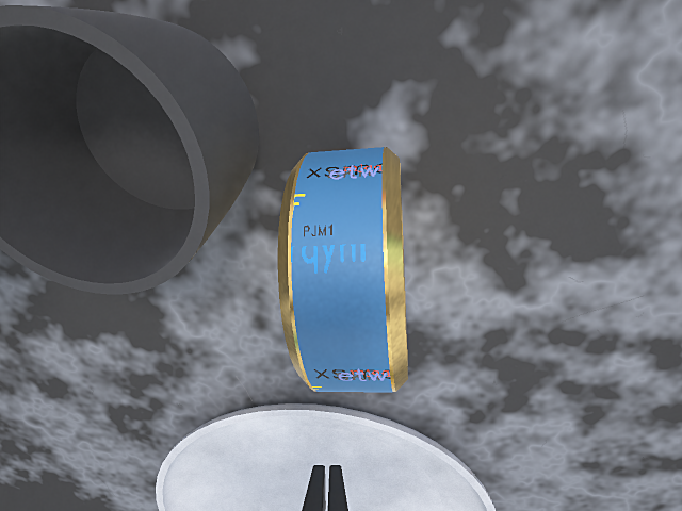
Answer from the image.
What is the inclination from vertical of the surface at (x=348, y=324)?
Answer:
79 degrees
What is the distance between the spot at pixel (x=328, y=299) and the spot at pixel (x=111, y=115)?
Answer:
5.1 inches
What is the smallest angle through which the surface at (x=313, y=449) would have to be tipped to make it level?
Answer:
0 degrees
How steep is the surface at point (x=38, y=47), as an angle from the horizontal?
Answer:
87 degrees
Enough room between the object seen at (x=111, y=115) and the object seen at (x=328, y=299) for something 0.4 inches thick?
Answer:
yes
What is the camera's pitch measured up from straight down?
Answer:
29 degrees
